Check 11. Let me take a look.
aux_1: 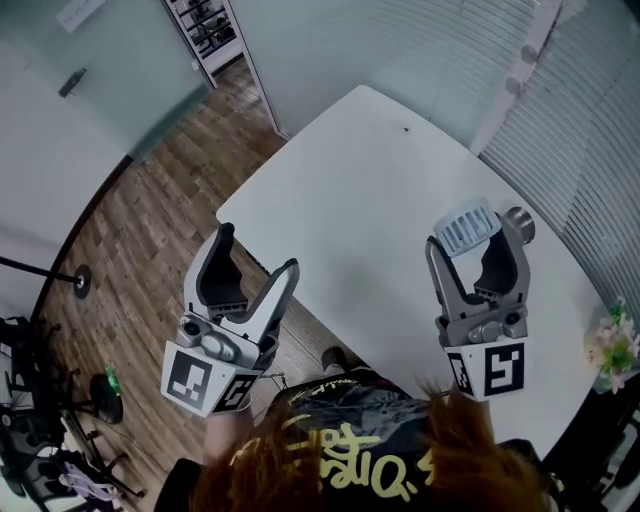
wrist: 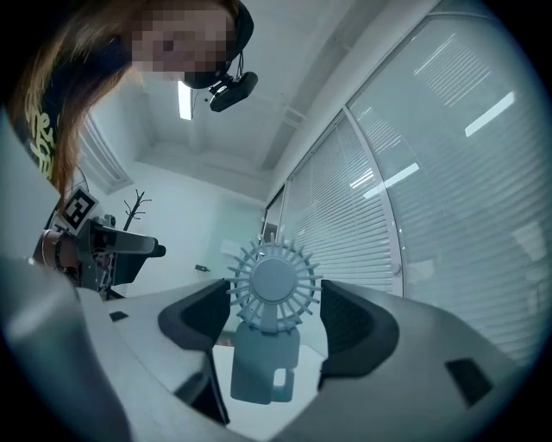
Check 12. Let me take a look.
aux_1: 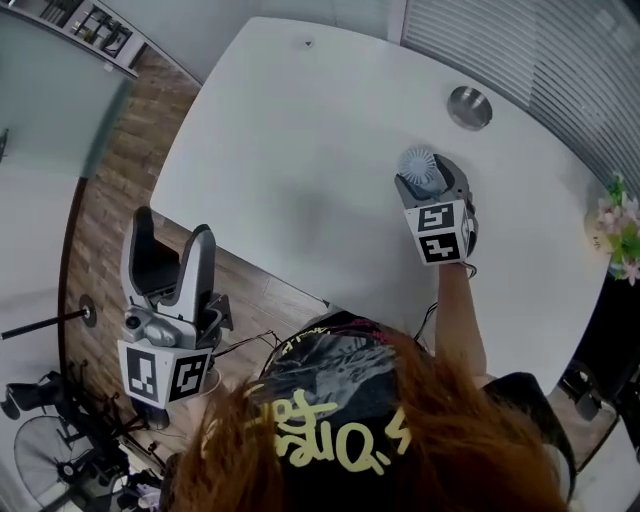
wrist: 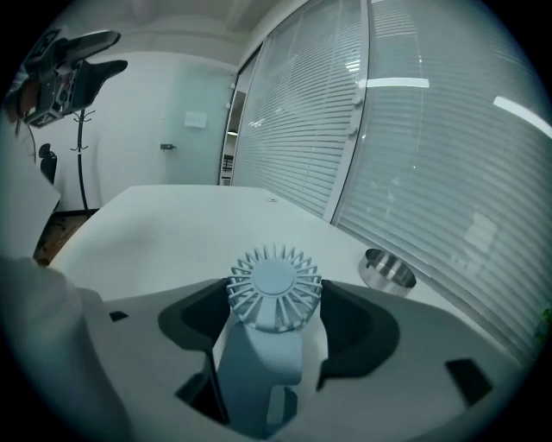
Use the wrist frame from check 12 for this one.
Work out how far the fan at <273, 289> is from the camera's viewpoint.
7.7 centimeters
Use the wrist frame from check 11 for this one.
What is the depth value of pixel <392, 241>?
34.1 centimeters
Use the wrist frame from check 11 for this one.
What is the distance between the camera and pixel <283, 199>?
155.1 centimeters
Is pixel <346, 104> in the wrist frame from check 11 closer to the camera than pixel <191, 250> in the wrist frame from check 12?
no
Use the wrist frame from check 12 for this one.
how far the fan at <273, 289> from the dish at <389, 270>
24.4 centimeters
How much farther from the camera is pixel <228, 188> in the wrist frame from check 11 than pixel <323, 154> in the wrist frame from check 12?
193.7 centimeters
